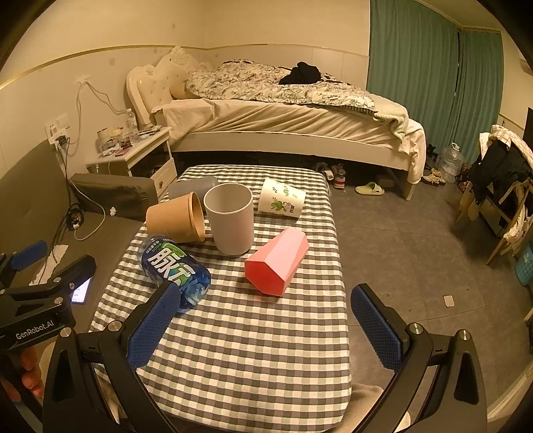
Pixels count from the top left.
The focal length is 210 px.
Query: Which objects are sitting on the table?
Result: Several cups and a dark blue bottle
Query: Before I do anything, I need to know how wide the pink faceted cup at (278,261) is. No need to be exact.
Result: 6 centimetres
Query: which one closer to camera, the checked cloth at (253,349) or the cluttered nightstand at (140,153)?
Result: the checked cloth
Query: Edge to edge, how wide is the plain white cup at (230,221)? No need to be exact.
Result: 7 centimetres
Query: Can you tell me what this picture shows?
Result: A robot gripper reaches over a table with a black-and-white checked cloth, holding cups and a bottle, in a room with a bed and green curtains.
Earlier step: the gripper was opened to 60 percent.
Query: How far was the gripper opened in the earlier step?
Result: The gripper was opened to 60 percent.
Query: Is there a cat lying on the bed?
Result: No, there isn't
